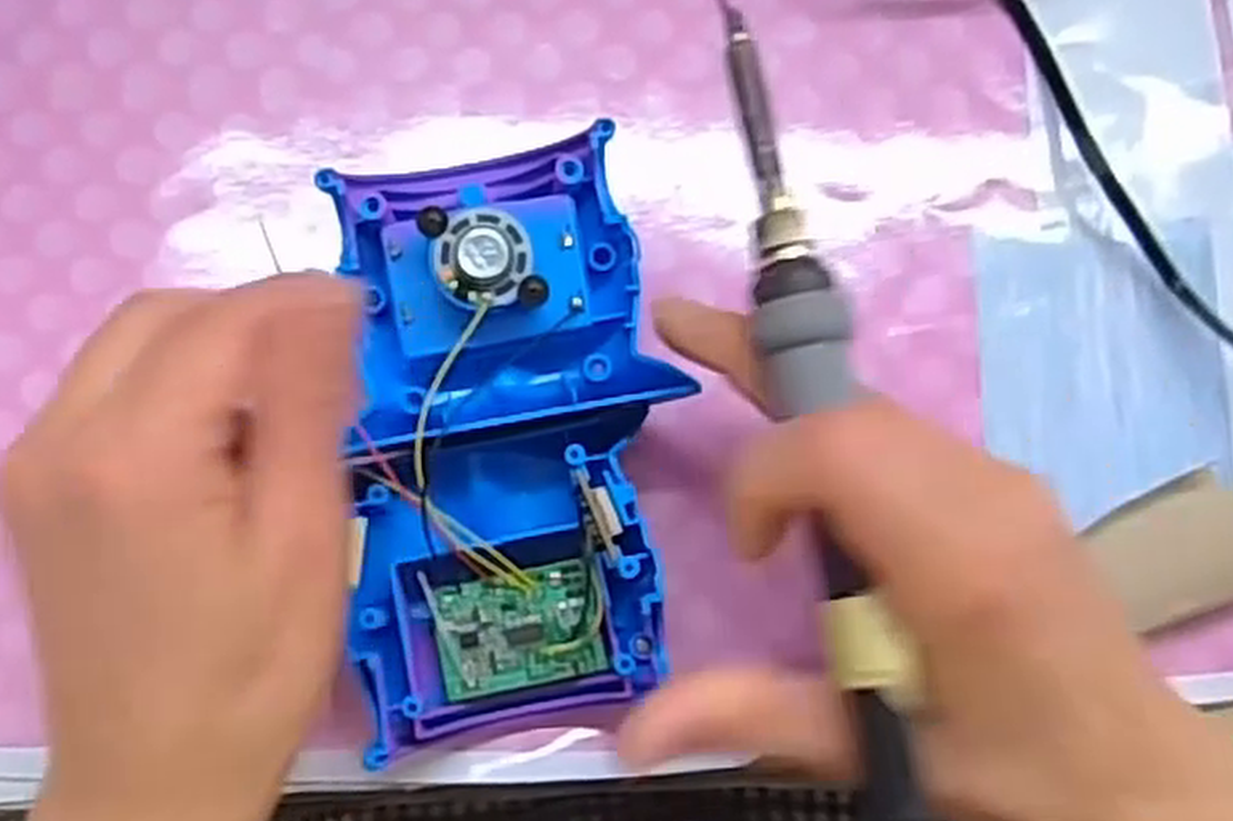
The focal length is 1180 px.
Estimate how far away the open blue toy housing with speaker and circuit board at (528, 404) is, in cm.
31.5
